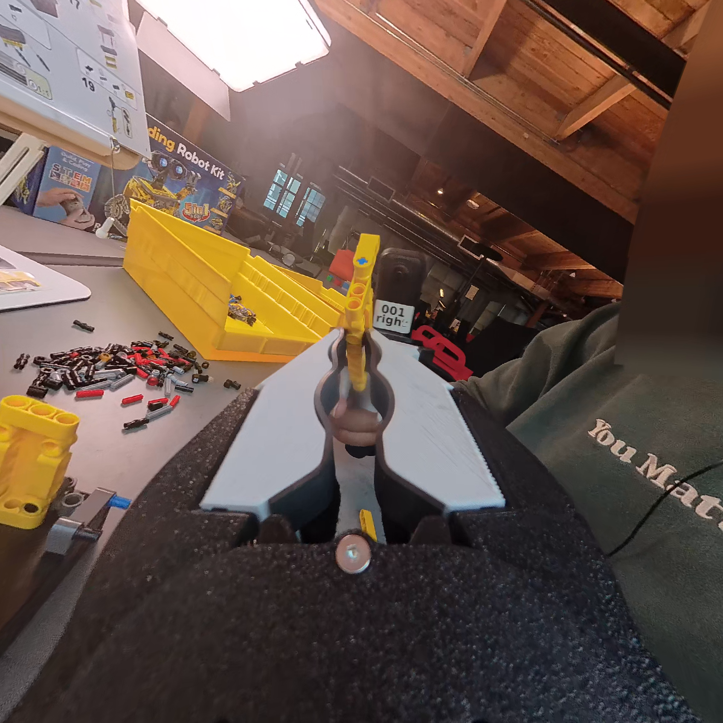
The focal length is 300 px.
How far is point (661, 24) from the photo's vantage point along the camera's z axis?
2221 mm

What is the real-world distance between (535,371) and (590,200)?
14.598 ft

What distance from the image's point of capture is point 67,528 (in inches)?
4.72

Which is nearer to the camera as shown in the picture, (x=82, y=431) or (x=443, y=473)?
(x=443, y=473)

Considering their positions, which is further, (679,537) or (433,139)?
(433,139)

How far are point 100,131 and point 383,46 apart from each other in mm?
4280

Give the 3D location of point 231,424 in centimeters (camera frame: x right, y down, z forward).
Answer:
(-3.6, 1.7, 8.3)

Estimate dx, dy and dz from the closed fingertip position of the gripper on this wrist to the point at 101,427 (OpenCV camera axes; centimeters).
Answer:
(-18.2, 6.1, 6.0)

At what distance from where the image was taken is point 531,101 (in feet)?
10.902

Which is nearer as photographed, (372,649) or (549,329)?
(372,649)

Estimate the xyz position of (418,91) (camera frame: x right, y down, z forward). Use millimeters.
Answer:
(667, -3152, 3544)

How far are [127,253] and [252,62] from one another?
45.0 cm

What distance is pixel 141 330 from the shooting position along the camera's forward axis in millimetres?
345

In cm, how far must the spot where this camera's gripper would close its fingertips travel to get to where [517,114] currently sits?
452.3

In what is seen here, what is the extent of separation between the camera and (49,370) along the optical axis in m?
0.228

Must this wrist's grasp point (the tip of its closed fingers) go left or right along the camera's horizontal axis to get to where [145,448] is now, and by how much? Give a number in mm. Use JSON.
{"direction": "left", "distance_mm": 154}

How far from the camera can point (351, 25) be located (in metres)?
3.141

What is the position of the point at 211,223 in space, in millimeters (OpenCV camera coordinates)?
(-343, -316, 692)

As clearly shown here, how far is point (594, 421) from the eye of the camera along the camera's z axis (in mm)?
275

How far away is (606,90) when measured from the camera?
271.0cm

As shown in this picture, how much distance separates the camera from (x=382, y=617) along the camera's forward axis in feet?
0.147

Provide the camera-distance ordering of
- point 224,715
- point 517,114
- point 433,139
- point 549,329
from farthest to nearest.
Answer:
point 433,139 > point 517,114 > point 549,329 > point 224,715

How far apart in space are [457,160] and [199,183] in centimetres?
402.3

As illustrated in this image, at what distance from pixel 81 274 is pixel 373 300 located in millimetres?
381

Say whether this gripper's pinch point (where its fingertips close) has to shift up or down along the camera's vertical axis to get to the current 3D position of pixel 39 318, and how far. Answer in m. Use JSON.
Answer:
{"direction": "up", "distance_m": 0.025}

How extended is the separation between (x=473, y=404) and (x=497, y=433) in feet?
0.040

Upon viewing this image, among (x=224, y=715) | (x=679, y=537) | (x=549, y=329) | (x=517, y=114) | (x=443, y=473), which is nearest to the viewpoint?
(x=224, y=715)
